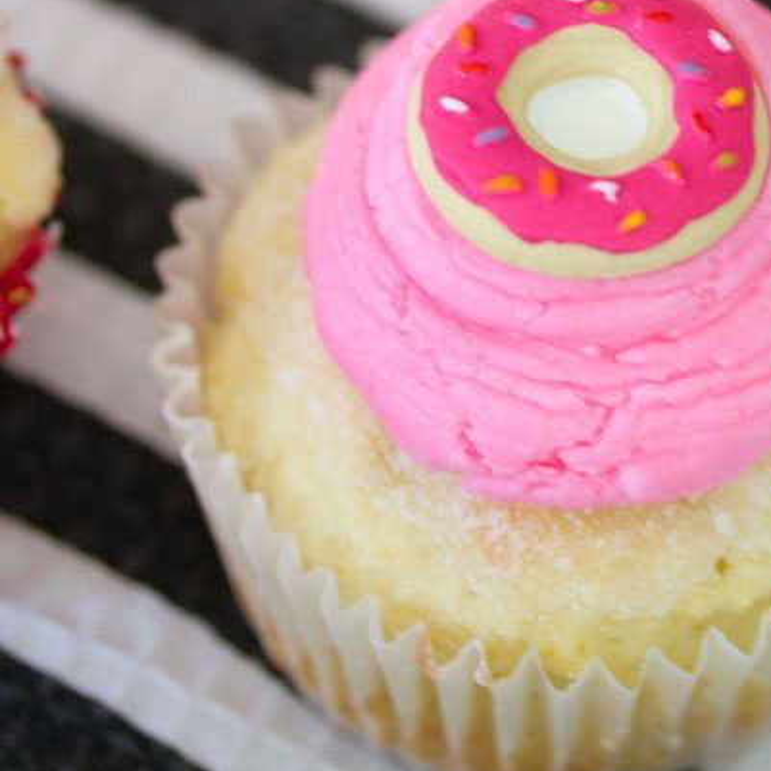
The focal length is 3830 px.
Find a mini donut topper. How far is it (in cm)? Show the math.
Position in the image: (589, 129)
Edges: (408, 129), (766, 129)
Size in the image = 766 - 408 = 358 px
Actual size ≈ 3.0 cm
Depth = focal length × actual size / size in the image = 3830 × 3.0 / 358 = 32.1 cm
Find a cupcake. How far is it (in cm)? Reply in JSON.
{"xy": [564, 375], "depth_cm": 31.7}
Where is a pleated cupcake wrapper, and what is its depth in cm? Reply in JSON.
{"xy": [525, 698], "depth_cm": 32.8}
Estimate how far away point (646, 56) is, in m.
0.322
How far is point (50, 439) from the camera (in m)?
0.372
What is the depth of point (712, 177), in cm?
31.6
